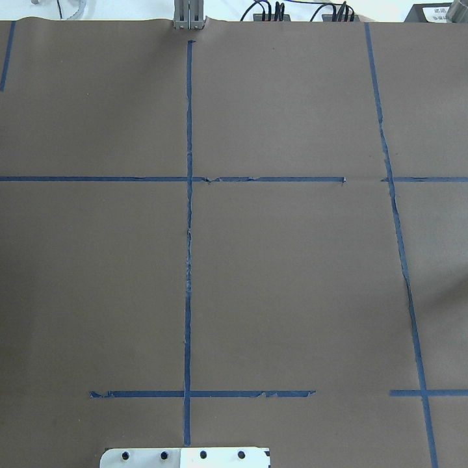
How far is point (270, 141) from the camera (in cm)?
93.2
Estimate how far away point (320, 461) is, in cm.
72.1
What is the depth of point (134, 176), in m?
0.90
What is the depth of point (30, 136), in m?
0.93
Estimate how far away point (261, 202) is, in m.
0.88
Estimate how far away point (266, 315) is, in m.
0.80
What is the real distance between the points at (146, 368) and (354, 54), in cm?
80.2
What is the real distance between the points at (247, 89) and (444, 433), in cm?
73.8
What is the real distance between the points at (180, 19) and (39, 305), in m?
0.68
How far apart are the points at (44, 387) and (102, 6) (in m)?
0.96
